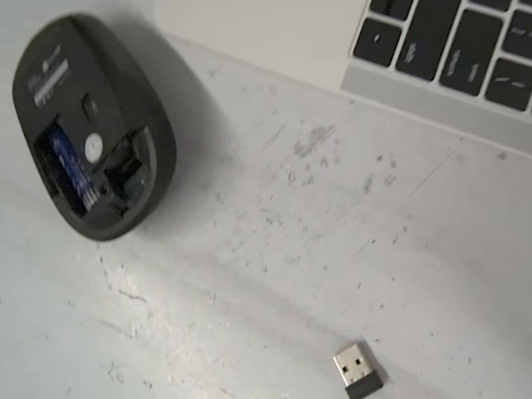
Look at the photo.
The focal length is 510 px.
the wireless mouse receiver camera depth: 206 mm.
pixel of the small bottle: Not in the image.
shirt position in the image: Not found.
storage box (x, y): Can't see any storage box.
black mouse position in the image: column 94, row 127
